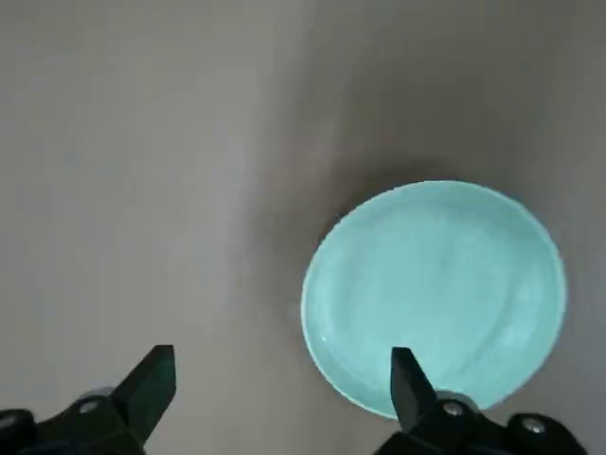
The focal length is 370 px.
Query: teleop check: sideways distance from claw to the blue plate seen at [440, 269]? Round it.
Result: Right by 12 cm.
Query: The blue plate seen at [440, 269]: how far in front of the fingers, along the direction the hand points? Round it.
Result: 15 cm.
